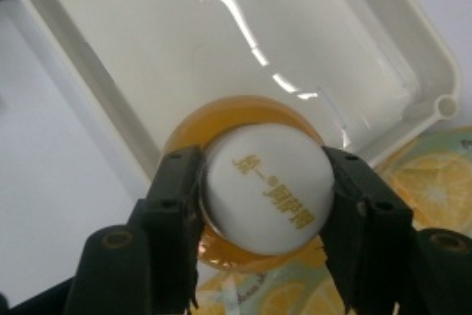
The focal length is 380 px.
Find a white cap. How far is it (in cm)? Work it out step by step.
Pixel: (266, 183)
Endpoints: (268, 124), (268, 254)
Size in the image = 254 - 124 = 130 px
True size: about 3.2 cm
Depth = focal length * true size / size in the image = 380 * 3.2 / 130 = 9.4 cm
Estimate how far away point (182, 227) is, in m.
0.076
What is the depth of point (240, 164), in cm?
9.4
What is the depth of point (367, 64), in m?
0.274
